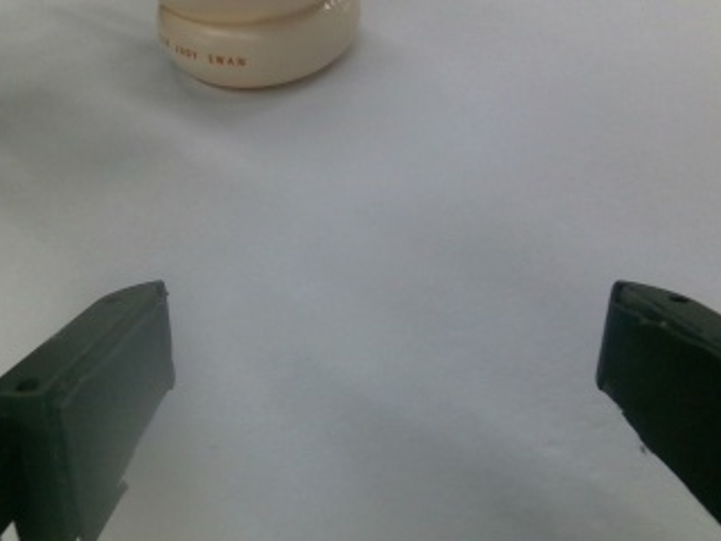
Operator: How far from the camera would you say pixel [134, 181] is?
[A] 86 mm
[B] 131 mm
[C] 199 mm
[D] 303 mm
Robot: C
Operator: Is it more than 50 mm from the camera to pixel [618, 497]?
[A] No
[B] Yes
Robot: B
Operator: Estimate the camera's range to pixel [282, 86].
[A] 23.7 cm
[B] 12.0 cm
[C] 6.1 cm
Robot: A
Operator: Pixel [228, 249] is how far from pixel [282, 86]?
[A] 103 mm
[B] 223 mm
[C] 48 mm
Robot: A
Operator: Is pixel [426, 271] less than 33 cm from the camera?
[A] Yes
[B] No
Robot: A
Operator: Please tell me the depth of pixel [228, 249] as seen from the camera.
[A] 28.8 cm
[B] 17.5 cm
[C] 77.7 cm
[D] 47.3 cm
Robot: B
